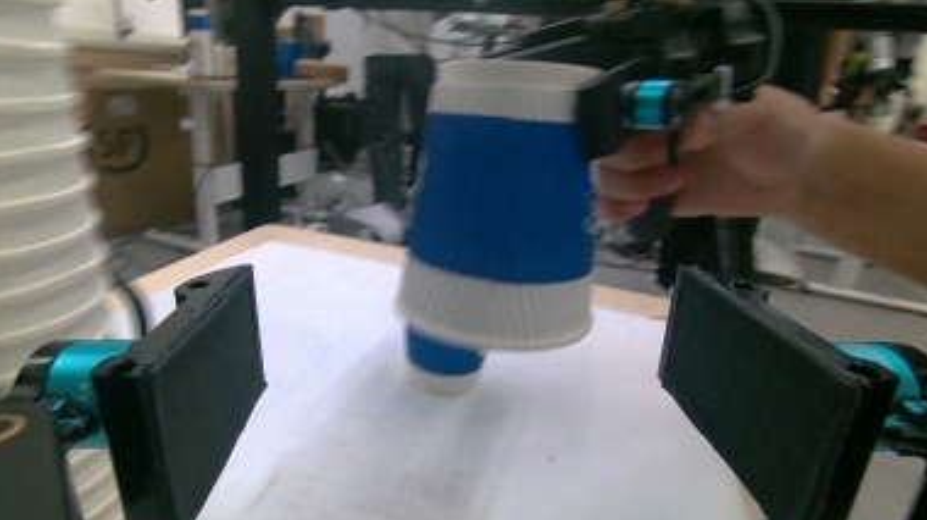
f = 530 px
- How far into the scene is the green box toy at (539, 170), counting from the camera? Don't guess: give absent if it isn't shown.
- absent
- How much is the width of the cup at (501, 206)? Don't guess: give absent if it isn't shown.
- 6.6 centimetres
